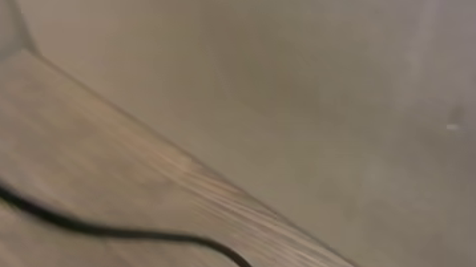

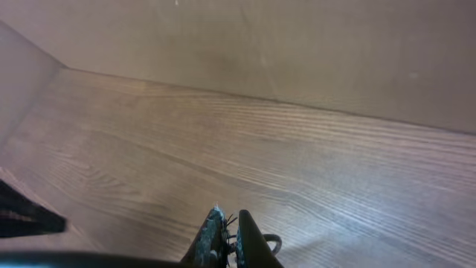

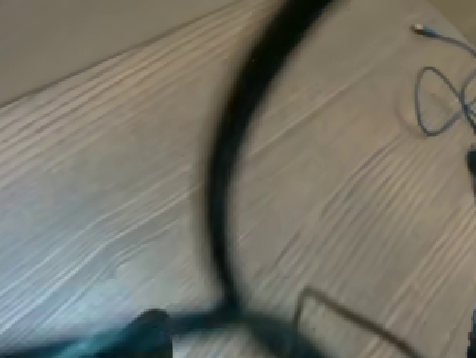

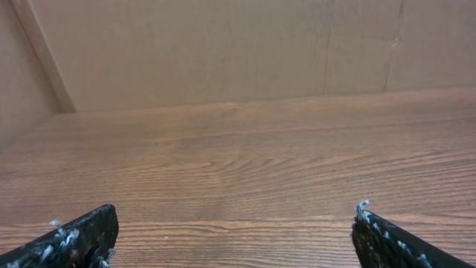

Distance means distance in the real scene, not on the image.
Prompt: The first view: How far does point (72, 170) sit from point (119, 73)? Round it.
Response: approximately 16 cm

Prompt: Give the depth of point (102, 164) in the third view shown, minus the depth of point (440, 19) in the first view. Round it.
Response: 19 cm

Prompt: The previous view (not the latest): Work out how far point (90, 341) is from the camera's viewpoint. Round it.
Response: approximately 40 cm

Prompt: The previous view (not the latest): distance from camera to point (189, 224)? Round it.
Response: approximately 47 cm

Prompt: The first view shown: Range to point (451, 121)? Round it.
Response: approximately 31 cm

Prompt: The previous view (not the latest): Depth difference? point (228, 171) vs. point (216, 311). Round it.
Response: approximately 7 cm

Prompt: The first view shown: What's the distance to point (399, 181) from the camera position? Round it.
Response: approximately 37 cm

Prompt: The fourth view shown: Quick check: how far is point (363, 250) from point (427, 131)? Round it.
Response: approximately 45 cm

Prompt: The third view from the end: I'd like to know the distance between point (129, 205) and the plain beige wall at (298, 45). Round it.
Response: approximately 44 cm

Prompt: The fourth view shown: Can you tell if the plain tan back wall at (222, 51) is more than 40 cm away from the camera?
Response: yes

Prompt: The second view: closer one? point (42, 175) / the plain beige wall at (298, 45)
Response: the plain beige wall at (298, 45)

